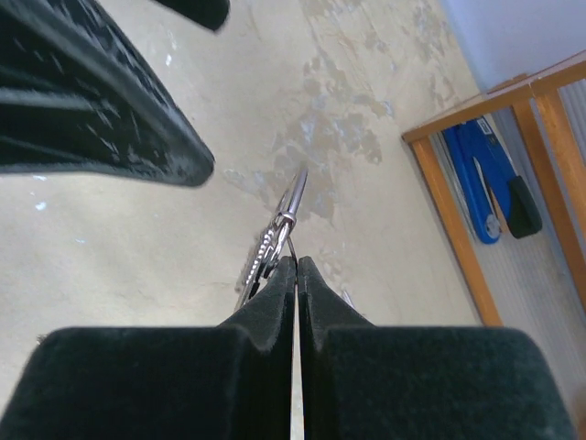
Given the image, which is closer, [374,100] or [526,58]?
[374,100]

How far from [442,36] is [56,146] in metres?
0.47

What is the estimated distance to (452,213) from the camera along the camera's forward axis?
0.40 metres

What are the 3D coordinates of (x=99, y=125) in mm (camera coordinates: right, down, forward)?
(-42, -21, 74)

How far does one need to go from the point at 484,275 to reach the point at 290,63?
0.33 meters

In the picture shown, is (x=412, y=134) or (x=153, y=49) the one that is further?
(x=412, y=134)

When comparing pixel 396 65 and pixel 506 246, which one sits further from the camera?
pixel 506 246

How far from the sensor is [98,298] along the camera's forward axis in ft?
0.93

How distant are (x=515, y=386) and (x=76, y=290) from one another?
0.32 metres

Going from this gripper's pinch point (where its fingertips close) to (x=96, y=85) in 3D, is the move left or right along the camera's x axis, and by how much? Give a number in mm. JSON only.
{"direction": "left", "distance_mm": 36}

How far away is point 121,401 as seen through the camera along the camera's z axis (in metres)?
0.03

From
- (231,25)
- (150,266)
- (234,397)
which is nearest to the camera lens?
(234,397)

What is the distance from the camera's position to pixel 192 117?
0.32m

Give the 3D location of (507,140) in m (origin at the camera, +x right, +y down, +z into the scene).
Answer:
(0.261, -0.105, 0.446)

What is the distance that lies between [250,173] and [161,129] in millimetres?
258

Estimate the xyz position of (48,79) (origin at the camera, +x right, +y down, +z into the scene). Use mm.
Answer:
(-45, -26, 63)

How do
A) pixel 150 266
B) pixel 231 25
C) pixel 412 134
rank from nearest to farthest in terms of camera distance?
1. pixel 150 266
2. pixel 231 25
3. pixel 412 134

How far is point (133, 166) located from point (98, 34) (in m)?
0.03

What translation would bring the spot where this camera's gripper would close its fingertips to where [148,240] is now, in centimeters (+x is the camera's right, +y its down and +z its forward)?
(-12.4, -0.3, 14.9)

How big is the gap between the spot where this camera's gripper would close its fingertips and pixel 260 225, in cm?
19.0

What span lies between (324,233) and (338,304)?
26.8 centimetres

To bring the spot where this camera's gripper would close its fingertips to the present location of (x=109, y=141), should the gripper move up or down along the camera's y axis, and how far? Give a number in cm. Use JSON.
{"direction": "up", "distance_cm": 3.4}

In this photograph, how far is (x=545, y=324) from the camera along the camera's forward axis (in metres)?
0.48

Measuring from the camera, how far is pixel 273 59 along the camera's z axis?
344 millimetres

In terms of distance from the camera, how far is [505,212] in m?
0.39

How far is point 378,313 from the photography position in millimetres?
381

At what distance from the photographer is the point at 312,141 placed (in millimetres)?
358
